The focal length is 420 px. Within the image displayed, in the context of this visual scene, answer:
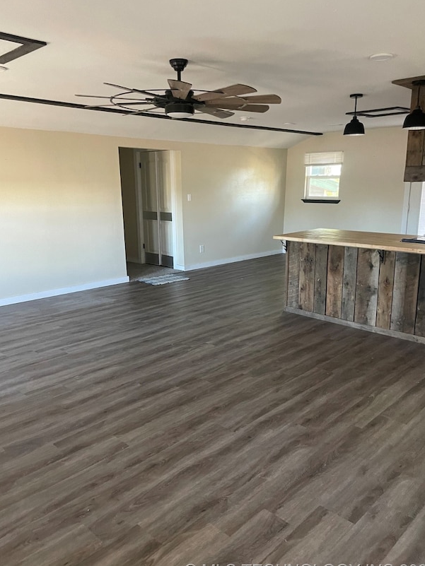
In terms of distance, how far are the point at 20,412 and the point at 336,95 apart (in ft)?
14.2

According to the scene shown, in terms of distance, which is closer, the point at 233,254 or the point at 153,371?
the point at 153,371

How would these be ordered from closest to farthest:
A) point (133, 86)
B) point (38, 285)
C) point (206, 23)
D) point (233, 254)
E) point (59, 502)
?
point (59, 502), point (206, 23), point (133, 86), point (38, 285), point (233, 254)

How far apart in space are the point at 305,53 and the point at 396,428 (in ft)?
8.76

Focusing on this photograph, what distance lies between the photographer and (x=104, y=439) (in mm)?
2622

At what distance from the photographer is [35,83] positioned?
3792mm

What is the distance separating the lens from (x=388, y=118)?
631 cm

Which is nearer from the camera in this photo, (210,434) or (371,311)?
(210,434)

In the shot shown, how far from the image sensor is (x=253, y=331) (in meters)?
4.43

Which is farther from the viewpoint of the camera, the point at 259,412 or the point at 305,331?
the point at 305,331

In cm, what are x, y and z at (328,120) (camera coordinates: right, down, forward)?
(178, -249, 651)

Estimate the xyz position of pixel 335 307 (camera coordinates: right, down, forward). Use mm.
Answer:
(1371, 276, 4707)

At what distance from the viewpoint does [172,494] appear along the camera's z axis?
2150 mm

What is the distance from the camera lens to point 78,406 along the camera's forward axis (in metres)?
3.02

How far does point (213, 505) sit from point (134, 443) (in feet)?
2.30

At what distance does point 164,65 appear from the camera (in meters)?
3.35

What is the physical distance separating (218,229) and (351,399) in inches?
211

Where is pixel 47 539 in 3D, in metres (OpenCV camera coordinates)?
(-0.74, 1.15, 1.89)

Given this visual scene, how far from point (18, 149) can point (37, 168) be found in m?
0.31

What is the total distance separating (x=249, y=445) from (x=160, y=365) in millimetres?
1336

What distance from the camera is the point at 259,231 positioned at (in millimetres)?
8851

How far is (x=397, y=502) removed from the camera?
81.8 inches

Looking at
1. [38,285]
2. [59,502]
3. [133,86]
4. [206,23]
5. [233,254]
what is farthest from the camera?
[233,254]
